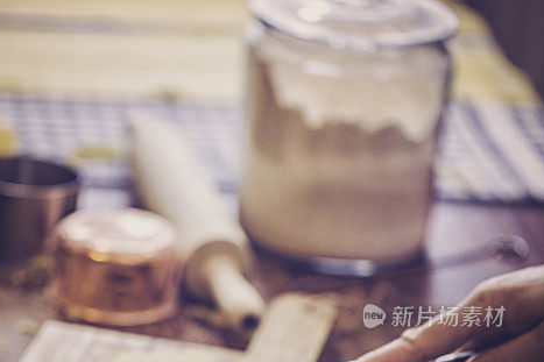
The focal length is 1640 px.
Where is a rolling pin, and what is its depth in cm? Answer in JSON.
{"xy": [195, 217], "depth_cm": 125.7}
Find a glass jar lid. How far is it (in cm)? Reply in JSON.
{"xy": [352, 7], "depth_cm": 121.4}
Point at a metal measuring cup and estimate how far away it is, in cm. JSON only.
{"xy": [16, 204], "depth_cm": 124.9}
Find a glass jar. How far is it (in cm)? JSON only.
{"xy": [343, 115], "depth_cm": 121.5}
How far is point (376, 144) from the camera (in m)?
1.210
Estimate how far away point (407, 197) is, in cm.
124.1
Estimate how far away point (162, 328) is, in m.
1.196
